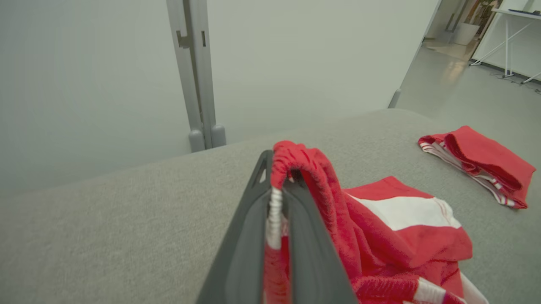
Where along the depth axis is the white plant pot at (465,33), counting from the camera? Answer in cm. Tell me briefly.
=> 328.0 cm, roughly.
